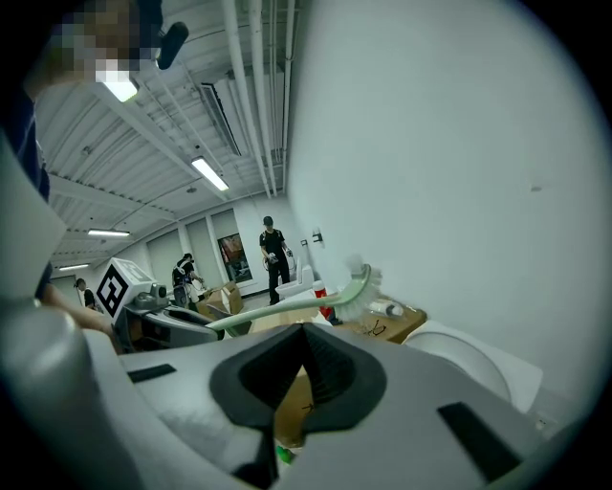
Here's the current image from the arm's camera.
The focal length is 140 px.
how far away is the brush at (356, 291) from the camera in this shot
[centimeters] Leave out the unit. 20.6
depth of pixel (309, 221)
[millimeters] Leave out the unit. 2066
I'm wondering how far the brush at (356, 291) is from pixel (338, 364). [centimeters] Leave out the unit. 15.3
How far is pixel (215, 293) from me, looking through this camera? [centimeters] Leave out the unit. 236.4
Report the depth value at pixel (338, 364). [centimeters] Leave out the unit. 6.4
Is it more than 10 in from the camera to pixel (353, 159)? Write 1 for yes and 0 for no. 1
